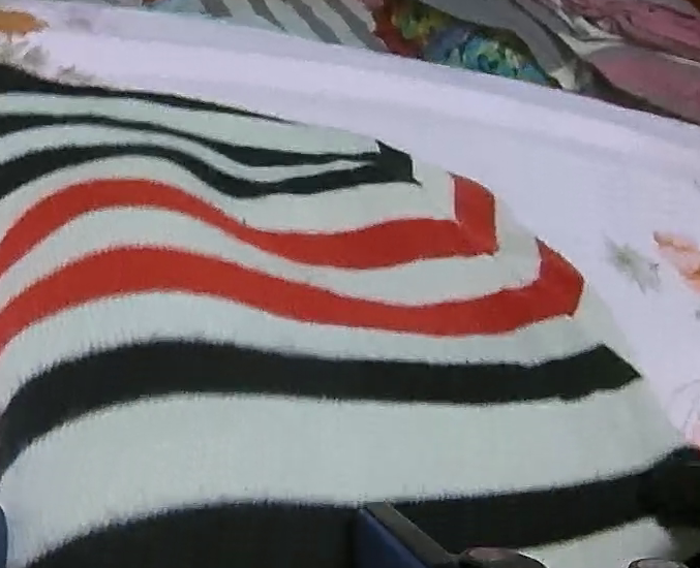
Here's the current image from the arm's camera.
> I need to know if the spot at column 428, row 424 is closer than 40 cm to the camera. (Y/N)
Y.
> Between the spot at column 599, row 391 and the spot at column 359, row 183, what's closest to the camera?
spot at column 599, row 391
> Kindly provide the distance between the spot at column 271, row 34 and the spot at column 109, row 388. In cm, please. Number only.
37.7
